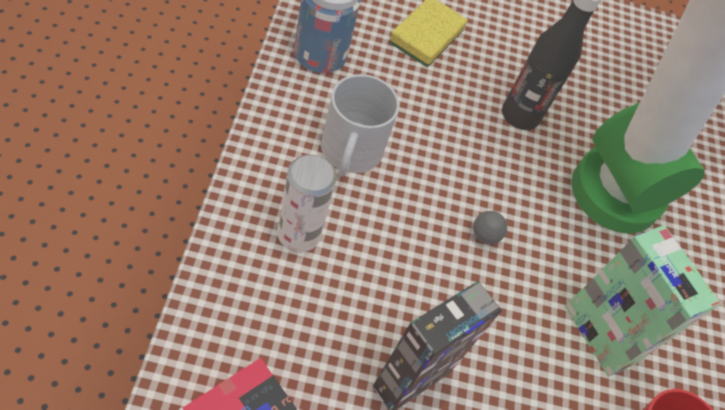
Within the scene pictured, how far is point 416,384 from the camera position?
737 mm

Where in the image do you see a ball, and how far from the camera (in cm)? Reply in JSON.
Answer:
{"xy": [490, 227], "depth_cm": 90.6}

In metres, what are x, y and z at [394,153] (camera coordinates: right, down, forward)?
(0.043, -0.069, 0.989)

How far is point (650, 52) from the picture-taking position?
1.193 metres

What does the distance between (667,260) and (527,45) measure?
50.3 cm

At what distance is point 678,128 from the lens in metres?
0.823

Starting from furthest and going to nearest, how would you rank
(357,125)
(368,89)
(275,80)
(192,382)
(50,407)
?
(50,407) > (275,80) > (368,89) > (357,125) > (192,382)

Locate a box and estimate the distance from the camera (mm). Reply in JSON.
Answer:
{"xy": [435, 345], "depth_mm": 655}

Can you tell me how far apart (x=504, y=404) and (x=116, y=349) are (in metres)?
0.910

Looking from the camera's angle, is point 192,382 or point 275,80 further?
point 275,80

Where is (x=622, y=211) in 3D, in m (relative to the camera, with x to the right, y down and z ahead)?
(0.339, 0.008, 0.962)

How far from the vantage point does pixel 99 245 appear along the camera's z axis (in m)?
1.575

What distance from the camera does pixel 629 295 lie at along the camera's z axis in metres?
0.795

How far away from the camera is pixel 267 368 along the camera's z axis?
753mm

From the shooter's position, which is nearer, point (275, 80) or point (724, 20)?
point (724, 20)

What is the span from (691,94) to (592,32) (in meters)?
0.456

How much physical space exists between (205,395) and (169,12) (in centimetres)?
146.8

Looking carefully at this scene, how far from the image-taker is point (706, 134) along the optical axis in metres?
1.116

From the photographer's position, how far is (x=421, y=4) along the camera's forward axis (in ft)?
3.673
